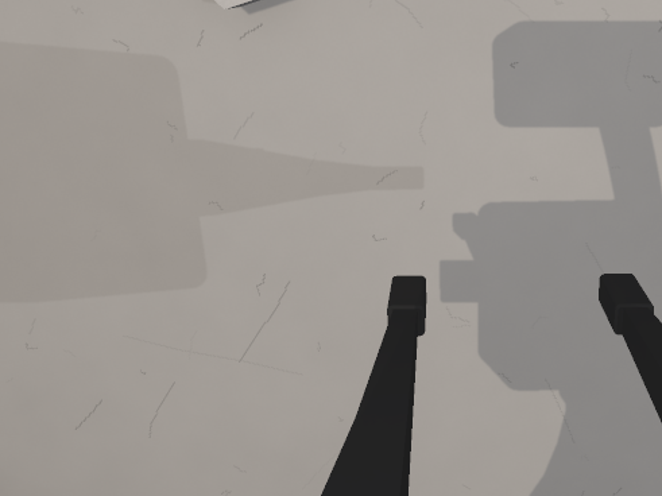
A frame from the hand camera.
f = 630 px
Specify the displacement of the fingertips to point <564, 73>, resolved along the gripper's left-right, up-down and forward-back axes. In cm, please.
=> 2.5 cm to the right, then 3.8 cm up, then 8.4 cm forward
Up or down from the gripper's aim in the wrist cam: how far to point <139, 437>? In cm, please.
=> 11.6 cm down
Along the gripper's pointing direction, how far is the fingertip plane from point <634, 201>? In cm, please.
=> 8.4 cm
